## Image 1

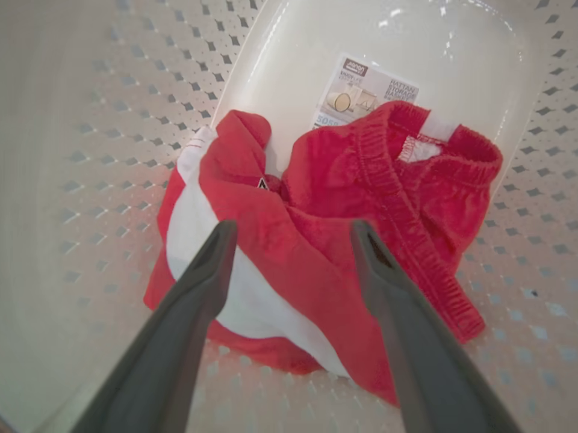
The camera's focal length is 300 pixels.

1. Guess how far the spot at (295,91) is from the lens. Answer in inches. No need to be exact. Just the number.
8
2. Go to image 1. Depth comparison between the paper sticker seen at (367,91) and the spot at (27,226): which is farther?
paper sticker seen at (367,91)
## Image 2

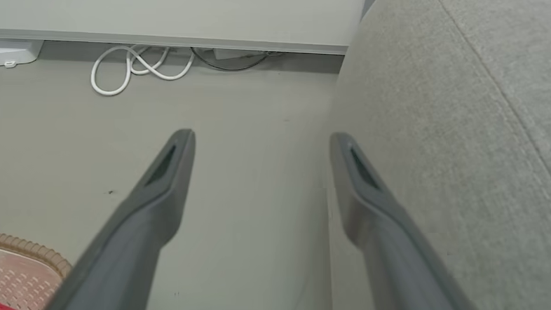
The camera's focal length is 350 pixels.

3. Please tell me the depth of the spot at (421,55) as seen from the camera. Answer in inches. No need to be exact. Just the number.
8
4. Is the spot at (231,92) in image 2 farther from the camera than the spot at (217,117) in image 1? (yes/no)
Yes
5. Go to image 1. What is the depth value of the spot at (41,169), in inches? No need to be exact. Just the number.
5
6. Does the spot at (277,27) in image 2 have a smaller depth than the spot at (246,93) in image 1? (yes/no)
No
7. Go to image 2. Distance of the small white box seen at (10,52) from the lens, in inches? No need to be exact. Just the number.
26
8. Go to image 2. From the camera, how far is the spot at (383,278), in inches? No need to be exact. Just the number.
3
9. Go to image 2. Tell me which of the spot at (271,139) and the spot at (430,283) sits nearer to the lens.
spot at (430,283)
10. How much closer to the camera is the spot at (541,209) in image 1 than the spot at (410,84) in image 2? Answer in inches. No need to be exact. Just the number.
3
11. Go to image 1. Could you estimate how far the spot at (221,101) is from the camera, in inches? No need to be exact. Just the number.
8
